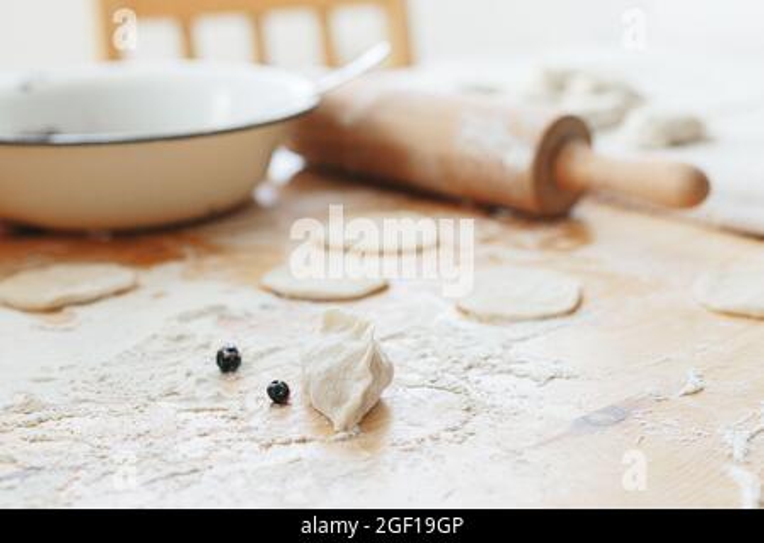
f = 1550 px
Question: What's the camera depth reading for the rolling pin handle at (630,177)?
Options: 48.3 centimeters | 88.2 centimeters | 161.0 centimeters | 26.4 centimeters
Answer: 88.2 centimeters

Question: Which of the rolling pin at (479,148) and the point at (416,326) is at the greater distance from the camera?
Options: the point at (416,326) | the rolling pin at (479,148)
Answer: the rolling pin at (479,148)

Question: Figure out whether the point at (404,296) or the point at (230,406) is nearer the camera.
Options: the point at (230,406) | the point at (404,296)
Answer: the point at (230,406)

